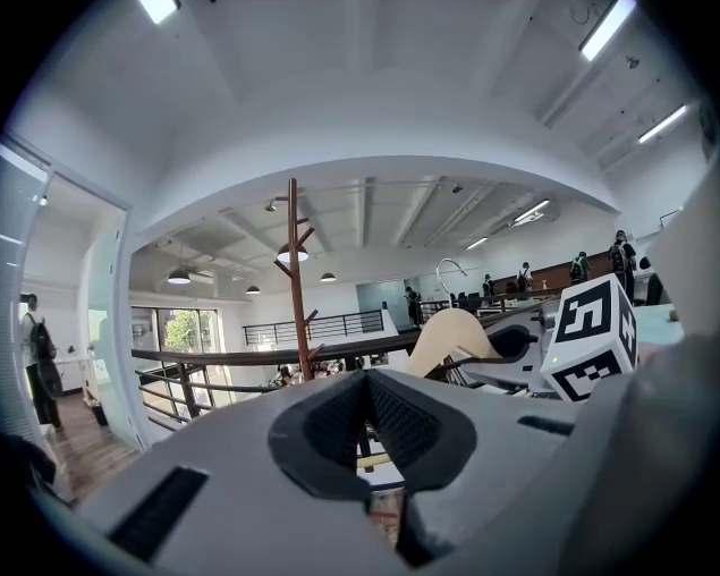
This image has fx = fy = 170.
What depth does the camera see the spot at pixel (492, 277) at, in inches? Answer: Approximately 258.4 in.
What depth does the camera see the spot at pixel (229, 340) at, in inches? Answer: Approximately 245.5 in.
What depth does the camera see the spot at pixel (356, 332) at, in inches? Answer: Approximately 272.1 in.
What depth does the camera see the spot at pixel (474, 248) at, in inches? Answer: Approximately 284.9 in.
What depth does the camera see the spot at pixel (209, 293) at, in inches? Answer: Approximately 175.7 in.
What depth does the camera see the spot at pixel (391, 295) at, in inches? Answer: Approximately 292.4 in.
